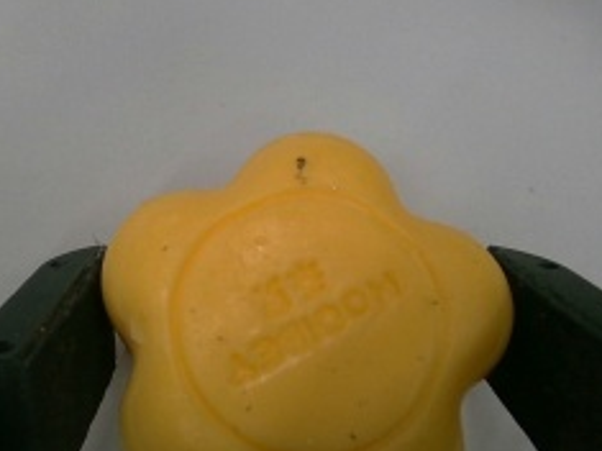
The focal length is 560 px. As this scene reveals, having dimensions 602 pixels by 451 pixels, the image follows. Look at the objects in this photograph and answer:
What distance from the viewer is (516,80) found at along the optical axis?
0.138m

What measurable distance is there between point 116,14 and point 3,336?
0.315ft

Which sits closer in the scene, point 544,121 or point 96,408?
point 96,408

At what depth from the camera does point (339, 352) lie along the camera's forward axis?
0.067 m

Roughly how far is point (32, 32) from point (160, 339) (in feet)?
0.329

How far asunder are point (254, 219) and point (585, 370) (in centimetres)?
4.7

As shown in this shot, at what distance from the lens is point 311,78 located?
0.133m

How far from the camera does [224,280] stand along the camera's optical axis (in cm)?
6.8

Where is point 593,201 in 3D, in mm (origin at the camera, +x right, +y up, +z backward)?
(63, 5, -130)

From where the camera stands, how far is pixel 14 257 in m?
0.111

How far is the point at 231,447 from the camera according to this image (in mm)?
64

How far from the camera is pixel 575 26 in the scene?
5.73 inches

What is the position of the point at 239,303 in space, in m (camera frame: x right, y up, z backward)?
(-0.008, -0.010, -0.067)

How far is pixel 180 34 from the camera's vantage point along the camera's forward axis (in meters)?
0.134

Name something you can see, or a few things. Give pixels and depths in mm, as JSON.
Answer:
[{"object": "yellow soap", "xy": [308, 334], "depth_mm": 67}]

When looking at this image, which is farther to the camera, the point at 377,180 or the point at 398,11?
the point at 398,11

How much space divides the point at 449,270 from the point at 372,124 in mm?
62
